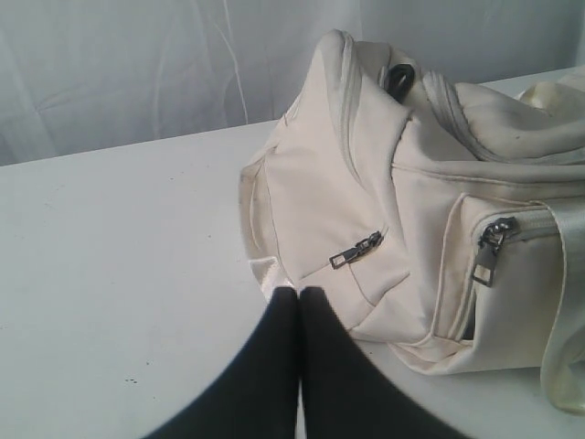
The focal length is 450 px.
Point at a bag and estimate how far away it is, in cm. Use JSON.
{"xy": [453, 183], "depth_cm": 22.6}
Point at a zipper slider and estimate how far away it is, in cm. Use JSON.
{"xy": [348, 256], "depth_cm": 31.9}
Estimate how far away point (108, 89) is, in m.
0.734
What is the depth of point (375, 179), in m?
0.257
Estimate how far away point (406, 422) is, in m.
0.062
